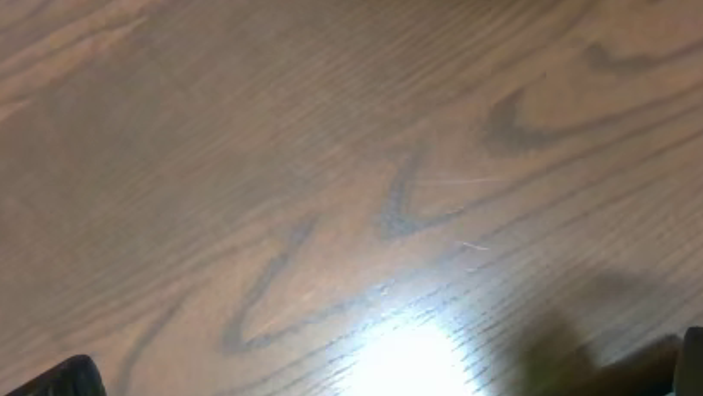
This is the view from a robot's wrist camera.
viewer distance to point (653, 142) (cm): 34.6
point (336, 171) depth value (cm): 38.0
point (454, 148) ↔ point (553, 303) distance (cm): 12.1
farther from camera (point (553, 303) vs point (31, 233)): point (31, 233)
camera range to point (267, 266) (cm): 39.0
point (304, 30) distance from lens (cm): 38.0
